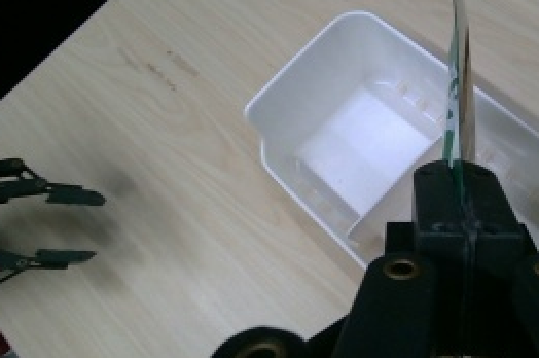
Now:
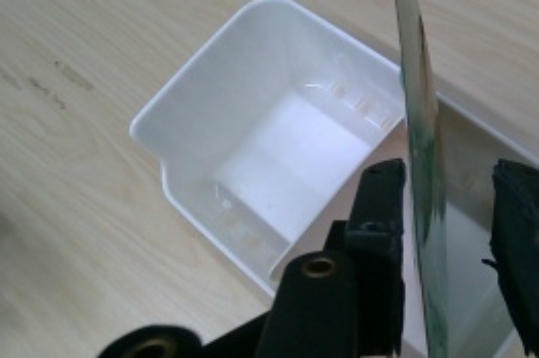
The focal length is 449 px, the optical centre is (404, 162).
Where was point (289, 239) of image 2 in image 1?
[358, 212]
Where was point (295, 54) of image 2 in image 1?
[369, 56]
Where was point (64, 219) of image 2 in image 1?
[174, 180]
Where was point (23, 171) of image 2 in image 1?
[142, 140]
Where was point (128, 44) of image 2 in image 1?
[227, 39]
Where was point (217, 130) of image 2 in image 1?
[303, 115]
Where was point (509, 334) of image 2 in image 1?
hidden
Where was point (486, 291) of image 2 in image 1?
hidden
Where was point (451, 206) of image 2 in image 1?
hidden
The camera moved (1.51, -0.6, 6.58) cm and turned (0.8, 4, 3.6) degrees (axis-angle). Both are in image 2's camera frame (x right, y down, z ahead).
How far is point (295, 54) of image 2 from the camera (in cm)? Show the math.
In image 1: (369, 56)
Lens distortion: small
With the camera's turn undone = (369, 56) rotated by (-0.8, -4, -3.6) degrees = (331, 65)
Shift in x = 331 - 295 = 36 px
Pixels from centre = 331 - 404 = -73 px
Depth = (focal length * move right - pixels from centre * move ahead) / shift = (449 * 1.51 - (-73) * 6.58) / 36 = (677.99 - (-480.34)) / 36 = 1158.33 / 36 = 32.2 cm
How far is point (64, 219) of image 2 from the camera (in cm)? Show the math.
In image 1: (174, 180)
Lens distortion: small
With the camera's turn undone = (174, 180) rotated by (-0.8, -4, -3.6) degrees = (135, 203)
Shift in x = 135 - 64 = 71 px
Pixels from centre = 135 - 404 = -269 px
Depth = (focal length * move right - pixels from centre * move ahead) / shift = (449 * 1.51 - (-269) * 6.58) / 71 = (677.99 - (-1770.02)) / 71 = 2448.01 / 71 = 34.5 cm
